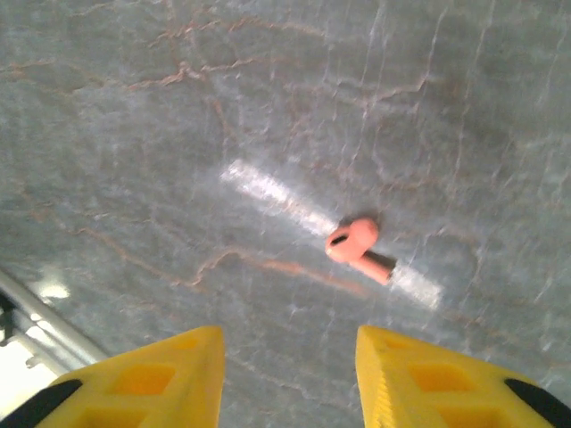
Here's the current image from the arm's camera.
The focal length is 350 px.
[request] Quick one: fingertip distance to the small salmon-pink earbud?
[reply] Approximately 2.5 in
